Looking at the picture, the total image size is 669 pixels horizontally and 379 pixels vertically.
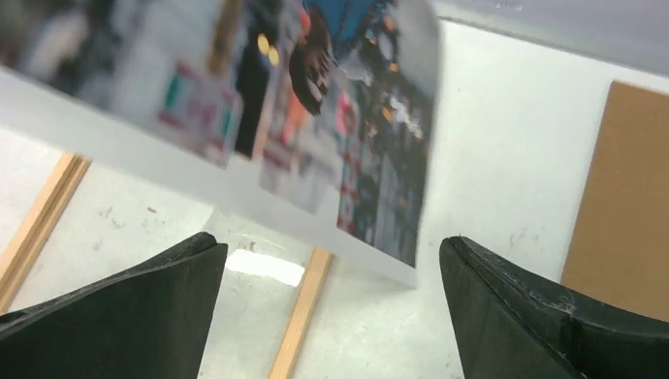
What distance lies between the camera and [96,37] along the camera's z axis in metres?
0.13

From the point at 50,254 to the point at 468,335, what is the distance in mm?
494

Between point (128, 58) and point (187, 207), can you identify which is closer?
point (128, 58)

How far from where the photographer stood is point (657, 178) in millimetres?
416

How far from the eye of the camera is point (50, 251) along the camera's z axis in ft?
1.53

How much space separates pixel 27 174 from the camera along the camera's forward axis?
50.6 cm

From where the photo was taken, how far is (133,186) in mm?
484

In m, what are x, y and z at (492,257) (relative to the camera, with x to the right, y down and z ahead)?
(0.045, 0.019, 0.118)

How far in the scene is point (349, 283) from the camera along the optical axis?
1.365ft

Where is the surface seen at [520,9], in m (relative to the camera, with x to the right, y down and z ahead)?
(0.225, -0.218, 0.505)

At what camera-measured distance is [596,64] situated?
0.47 m

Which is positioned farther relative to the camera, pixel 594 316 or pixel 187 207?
pixel 187 207

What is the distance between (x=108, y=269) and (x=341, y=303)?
25.5 cm

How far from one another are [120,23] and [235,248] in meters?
0.33

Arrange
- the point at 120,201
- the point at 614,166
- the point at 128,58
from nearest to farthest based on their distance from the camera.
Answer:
the point at 128,58 < the point at 614,166 < the point at 120,201

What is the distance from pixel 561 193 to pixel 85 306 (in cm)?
44.3

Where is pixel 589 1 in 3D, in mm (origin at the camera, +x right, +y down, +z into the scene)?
(282, -208, 460)

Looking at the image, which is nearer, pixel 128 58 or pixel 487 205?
pixel 128 58

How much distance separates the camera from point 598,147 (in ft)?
1.43

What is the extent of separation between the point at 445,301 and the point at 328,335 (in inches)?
4.59

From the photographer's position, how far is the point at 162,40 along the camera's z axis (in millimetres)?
148

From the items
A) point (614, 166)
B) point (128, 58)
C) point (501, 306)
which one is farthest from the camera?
point (614, 166)

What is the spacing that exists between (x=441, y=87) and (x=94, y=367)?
1.533 feet
